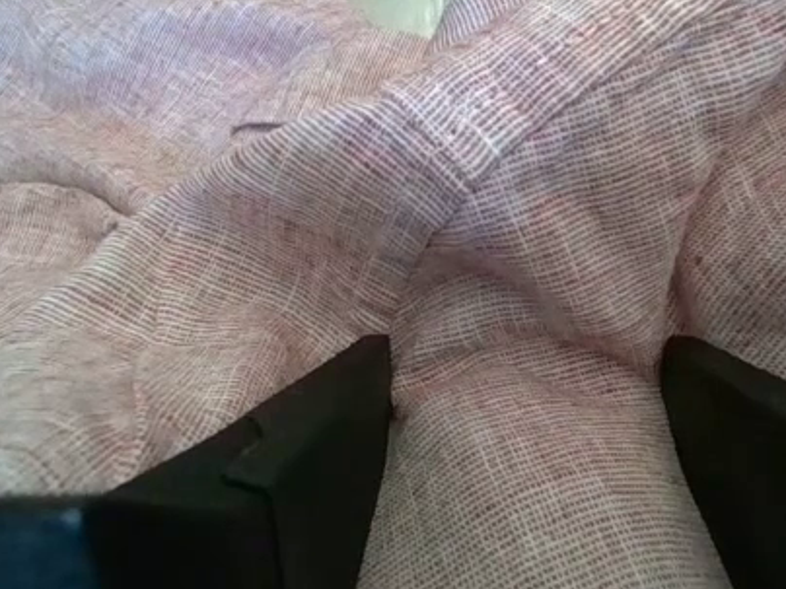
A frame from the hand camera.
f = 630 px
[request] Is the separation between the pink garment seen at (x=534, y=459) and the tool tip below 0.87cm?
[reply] nope
